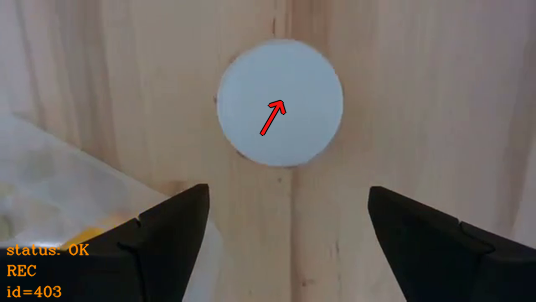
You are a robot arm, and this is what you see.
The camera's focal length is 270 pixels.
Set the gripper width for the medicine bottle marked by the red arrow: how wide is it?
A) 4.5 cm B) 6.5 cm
A
